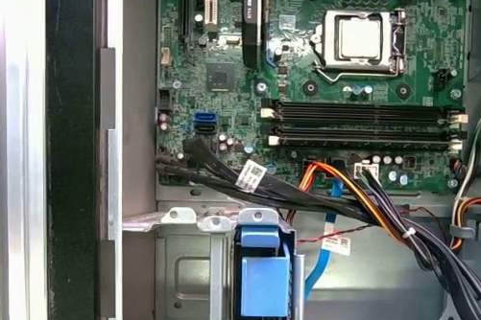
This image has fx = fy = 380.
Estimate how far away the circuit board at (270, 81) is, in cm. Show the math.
Physical span ≈ 24.3 cm
Endpoints: (158, 79), (462, 85)
Span in the image = √((462 − 158)² + (85 − 79)²) = 304 px
Distance = focal length × physical span / span in the image = 380 × 24.3 / 304 = 30.4 cm
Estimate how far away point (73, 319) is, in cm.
14.7
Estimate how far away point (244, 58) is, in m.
0.257
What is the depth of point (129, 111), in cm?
23.8
